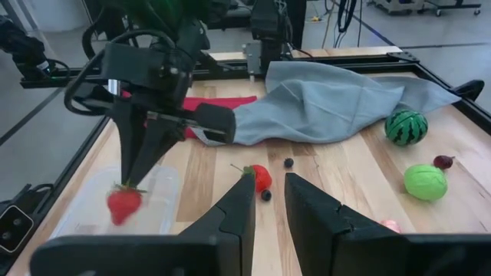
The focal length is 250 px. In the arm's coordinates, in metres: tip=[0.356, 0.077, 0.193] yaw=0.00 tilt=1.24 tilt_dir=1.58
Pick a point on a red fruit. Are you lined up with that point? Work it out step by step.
Red fruit: at (125, 196)
Spot straight below the gripper: below the image
Offset right in the image ≈ -0.136 m
Offset up in the image ≈ 0.086 m
Image right, in the arm's axes = (cos(yaw), sin(yaw)) = (cos(0.00), sin(0.00)) = (1.000, 0.000)
Image up, in the arm's axes = (-sin(yaw), cos(yaw)) = (0.000, 1.000)
Move = offset right * image right + offset up * image up = -0.136 * (1.000, 0.000) + 0.086 * (0.000, 1.000) = (-0.136, 0.086) m
Goal = tip + move = (0.356, 0.077) + (-0.136, 0.086) = (0.220, 0.163) m
Distance to move = sqrt((-0.136)^2 + 0.086^2) = 0.161 m
Lined up (within 0.02 m)? 0.161 >= 0.02, so no
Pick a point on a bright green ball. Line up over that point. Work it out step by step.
Bright green ball: at (425, 180)
Spot straight below the gripper: below the image
Offset right in the image ≈ 0.226 m
Offset up in the image ≈ 0.149 m
Image right, in the arm's axes = (cos(yaw), sin(yaw)) = (cos(0.00), sin(0.00)) = (1.000, 0.000)
Image up, in the arm's axes = (-sin(yaw), cos(yaw)) = (0.000, 1.000)
Move = offset right * image right + offset up * image up = 0.226 * (1.000, 0.000) + 0.149 * (0.000, 1.000) = (0.226, 0.149) m
Goal = tip + move = (0.356, 0.077) + (0.226, 0.149) = (0.582, 0.226) m
Distance to move = sqrt(0.226^2 + 0.149^2) = 0.271 m
Already lined up (within 0.02 m)? 0.271 >= 0.02, so no
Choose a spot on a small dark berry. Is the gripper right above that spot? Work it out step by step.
Small dark berry: at (266, 194)
Spot straight below the gripper: below the image
Offset right in the image ≈ 0.016 m
Offset up in the image ≈ 0.150 m
Image right, in the arm's axes = (cos(yaw), sin(yaw)) = (cos(0.00), sin(0.00)) = (1.000, 0.000)
Image up, in the arm's axes = (-sin(yaw), cos(yaw)) = (0.000, 1.000)
Move = offset right * image right + offset up * image up = 0.016 * (1.000, 0.000) + 0.150 * (0.000, 1.000) = (0.016, 0.150) m
Goal = tip + move = (0.356, 0.077) + (0.016, 0.150) = (0.372, 0.227) m
Distance to move = sqrt(0.016^2 + 0.150^2) = 0.151 m
Lined up (within 0.02 m)? 0.151 >= 0.02, so no
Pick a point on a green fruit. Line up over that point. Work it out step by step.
Green fruit: at (406, 123)
Spot straight below the gripper: below the image
Offset right in the image ≈ 0.244 m
Offset up in the image ≈ 0.251 m
Image right, in the arm's axes = (cos(yaw), sin(yaw)) = (cos(0.00), sin(0.00)) = (1.000, 0.000)
Image up, in the arm's axes = (-sin(yaw), cos(yaw)) = (0.000, 1.000)
Move = offset right * image right + offset up * image up = 0.244 * (1.000, 0.000) + 0.251 * (0.000, 1.000) = (0.244, 0.251) m
Goal = tip + move = (0.356, 0.077) + (0.244, 0.251) = (0.600, 0.328) m
Distance to move = sqrt(0.244^2 + 0.251^2) = 0.350 m
Already lined up (within 0.02 m)? 0.350 >= 0.02, so no
